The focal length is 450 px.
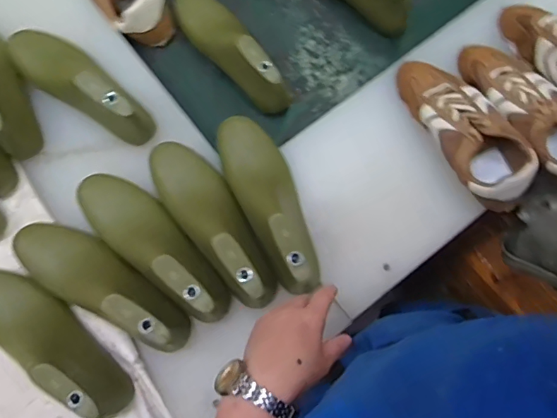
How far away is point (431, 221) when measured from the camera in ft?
1.961

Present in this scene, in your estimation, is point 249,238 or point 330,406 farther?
point 249,238

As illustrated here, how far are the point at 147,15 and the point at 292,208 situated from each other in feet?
1.266

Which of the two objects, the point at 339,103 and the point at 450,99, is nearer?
the point at 450,99

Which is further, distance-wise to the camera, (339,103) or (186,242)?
(339,103)

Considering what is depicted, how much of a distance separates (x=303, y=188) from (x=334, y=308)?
0.188 metres

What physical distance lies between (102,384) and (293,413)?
269 mm

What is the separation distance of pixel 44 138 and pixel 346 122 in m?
0.442

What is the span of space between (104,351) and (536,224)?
632mm

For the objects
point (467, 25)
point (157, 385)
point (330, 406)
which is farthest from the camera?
point (467, 25)

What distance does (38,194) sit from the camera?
0.631 metres

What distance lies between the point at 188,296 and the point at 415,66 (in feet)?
1.474

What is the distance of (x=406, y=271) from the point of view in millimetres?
590

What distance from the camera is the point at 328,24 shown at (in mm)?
750

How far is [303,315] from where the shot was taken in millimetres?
401

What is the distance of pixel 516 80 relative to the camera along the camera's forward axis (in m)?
0.611

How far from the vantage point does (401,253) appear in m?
0.599

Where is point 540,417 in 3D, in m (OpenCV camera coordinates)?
(0.122, 0.097, 0.209)

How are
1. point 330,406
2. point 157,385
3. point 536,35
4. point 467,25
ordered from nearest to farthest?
point 330,406 < point 157,385 < point 536,35 < point 467,25

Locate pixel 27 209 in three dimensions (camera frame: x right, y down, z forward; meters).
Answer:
(-0.347, 0.001, 0.626)

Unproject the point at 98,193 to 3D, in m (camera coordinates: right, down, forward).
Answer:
(-0.233, -0.021, 0.585)

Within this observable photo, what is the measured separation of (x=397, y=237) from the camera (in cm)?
60.6

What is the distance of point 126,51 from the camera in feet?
2.238
